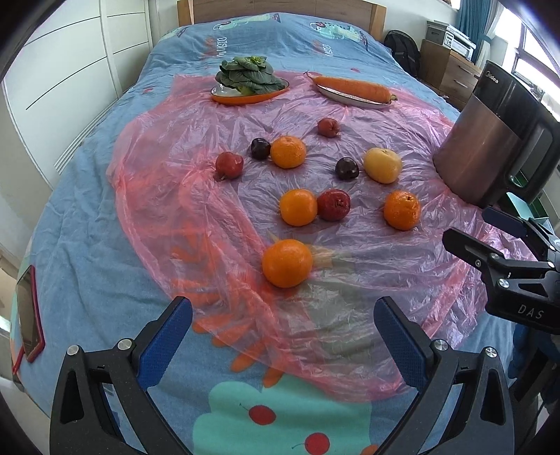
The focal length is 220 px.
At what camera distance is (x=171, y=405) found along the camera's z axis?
11.7 cm

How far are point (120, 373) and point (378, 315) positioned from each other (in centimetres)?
12.0

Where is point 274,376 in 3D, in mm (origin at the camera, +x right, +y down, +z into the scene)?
(-5, 107, 139)

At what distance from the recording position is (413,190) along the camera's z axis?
0.242 metres

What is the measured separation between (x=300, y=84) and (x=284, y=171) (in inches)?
11.62

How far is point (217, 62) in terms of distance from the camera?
0.640 metres

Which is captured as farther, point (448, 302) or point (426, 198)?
point (426, 198)

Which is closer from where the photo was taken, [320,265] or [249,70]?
[320,265]

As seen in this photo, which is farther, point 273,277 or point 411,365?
point 273,277

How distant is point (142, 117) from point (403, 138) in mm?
486

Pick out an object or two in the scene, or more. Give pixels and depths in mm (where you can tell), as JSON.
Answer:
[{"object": "phone", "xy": [30, 312]}, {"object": "orange", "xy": [298, 207], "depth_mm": 202}, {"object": "yellow apple", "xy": [382, 165], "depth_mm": 235}, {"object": "carrot", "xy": [352, 89], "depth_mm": 382}, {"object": "red apple", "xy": [333, 205], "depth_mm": 205}, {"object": "pink plastic sheet", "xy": [210, 217], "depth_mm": 198}]

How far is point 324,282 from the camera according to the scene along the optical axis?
0.179m

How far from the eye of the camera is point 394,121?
324mm

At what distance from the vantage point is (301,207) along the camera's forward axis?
0.663 ft

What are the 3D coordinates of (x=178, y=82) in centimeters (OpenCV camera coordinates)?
(-26.2, -39.3, 39.9)

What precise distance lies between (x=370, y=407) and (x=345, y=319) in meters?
0.082

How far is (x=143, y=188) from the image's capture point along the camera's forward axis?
21.7 cm

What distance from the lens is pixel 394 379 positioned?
0.129 metres
